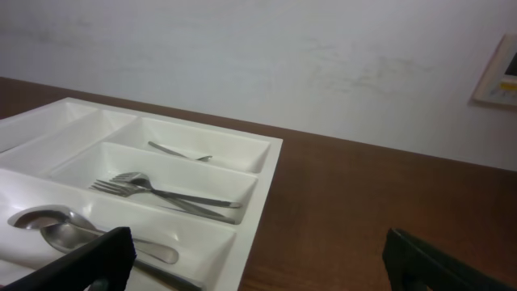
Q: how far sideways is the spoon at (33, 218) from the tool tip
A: Probably 24.3cm left.
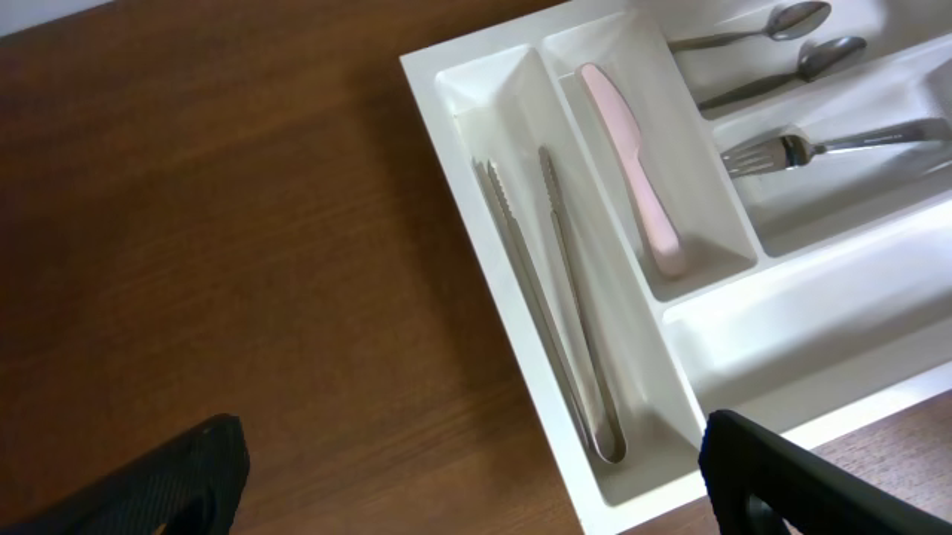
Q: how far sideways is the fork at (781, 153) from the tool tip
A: Probably 23.1cm right.
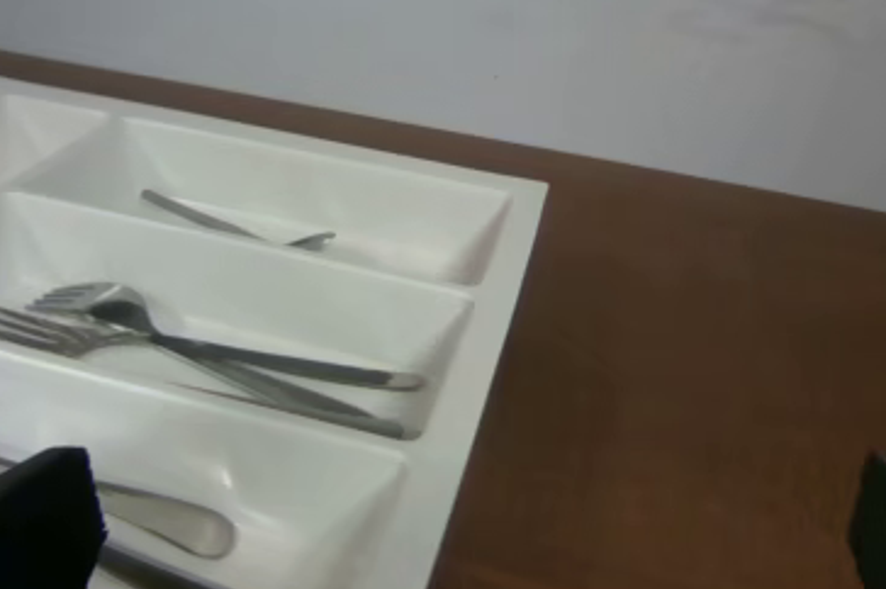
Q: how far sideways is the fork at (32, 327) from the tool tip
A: Probably 20.7cm left.
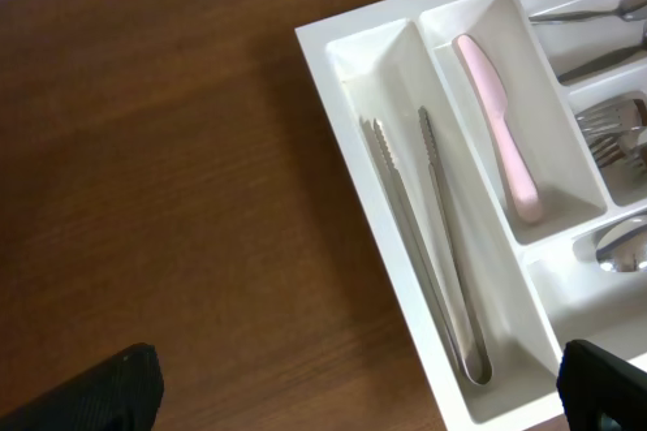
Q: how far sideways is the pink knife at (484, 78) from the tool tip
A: Probably 10.7cm right.
